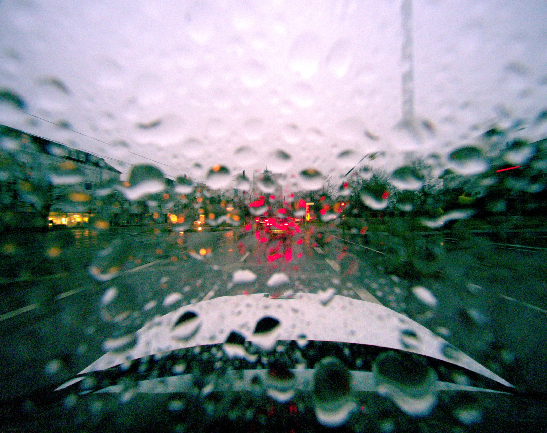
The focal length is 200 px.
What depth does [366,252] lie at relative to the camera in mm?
8485

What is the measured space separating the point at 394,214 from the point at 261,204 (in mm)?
67419

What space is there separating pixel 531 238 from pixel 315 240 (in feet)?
68.3

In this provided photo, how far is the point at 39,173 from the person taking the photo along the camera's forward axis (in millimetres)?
36443

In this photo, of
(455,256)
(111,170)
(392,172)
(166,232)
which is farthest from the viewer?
(111,170)

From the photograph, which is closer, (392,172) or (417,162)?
(417,162)

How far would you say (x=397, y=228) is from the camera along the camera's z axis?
22.6 m

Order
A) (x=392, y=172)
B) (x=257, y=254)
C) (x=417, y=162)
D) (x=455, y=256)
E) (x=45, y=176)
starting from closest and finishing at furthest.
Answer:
(x=455, y=256)
(x=257, y=254)
(x=417, y=162)
(x=392, y=172)
(x=45, y=176)

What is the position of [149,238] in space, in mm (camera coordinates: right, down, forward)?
(-14638, 2592, 23523)

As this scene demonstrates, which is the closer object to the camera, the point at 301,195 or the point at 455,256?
the point at 455,256

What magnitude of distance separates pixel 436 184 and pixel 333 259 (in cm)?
2416

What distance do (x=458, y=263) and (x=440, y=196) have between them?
2218cm

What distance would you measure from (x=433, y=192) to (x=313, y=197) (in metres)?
14.4

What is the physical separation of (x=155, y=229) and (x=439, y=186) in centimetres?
3516

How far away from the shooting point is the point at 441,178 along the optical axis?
2483 centimetres

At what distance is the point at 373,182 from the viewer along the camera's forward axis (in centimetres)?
3423

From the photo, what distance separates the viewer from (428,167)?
25504 millimetres

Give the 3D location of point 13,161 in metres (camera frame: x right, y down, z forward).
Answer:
(-42.72, -8.67, 33.12)

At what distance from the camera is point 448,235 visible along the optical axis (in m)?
17.0

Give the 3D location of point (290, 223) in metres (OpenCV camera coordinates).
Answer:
(0.83, 0.50, 13.18)

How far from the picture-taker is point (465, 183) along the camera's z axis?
20.5 ft

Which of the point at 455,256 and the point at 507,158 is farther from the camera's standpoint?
the point at 455,256

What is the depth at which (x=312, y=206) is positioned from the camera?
26.2 meters
